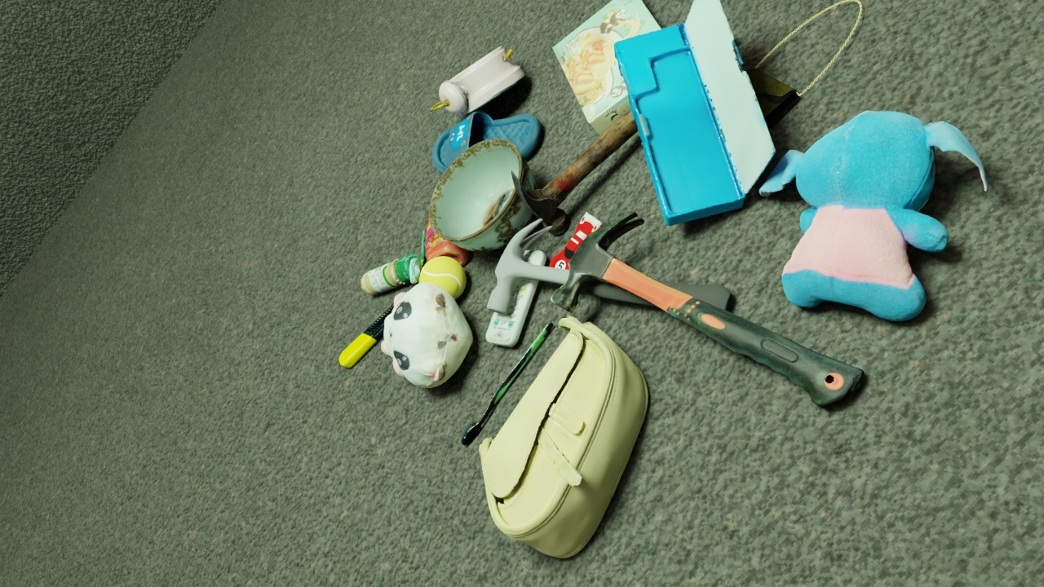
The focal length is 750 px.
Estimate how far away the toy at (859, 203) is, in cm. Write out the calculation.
Opposite edges: (759, 189), (987, 189)
Actual span parallel to the image plane ≈ 21.4 cm
Span in the image = 987 - 759 = 228 px
Depth = focal length × actual span / span in the image = 750 × 21.4 / 228 = 70.4 cm
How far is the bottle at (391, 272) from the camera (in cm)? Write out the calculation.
Opposite edges: (360, 283), (421, 266)
Actual span parallel to the image plane ≈ 9.8 cm
Span in the image = √((421 - 360)² + (283 - 266)²) = 63 px
Depth = focal length × actual span / span in the image = 750 × 9.8 / 63 = 116.7 cm
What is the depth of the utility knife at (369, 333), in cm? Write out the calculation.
Opposite edges: (392, 308), (339, 364)
Actual span parallel to the image plane ≈ 11.7 cm
Span in the image = √((392 - 339)² + (364 - 308)²) = 77 px
Depth = focal length × actual span / span in the image = 750 × 11.7 / 77 = 114.0 cm
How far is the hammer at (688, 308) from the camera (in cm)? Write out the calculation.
Opposite edges: (571, 262), (864, 373)
Actual span parallel to the image plane ≈ 31.9 cm
Span in the image = √((864 - 571)² + (373 - 262)²) = 313 px
Depth = focal length × actual span / span in the image = 750 × 31.9 / 313 = 76.4 cm
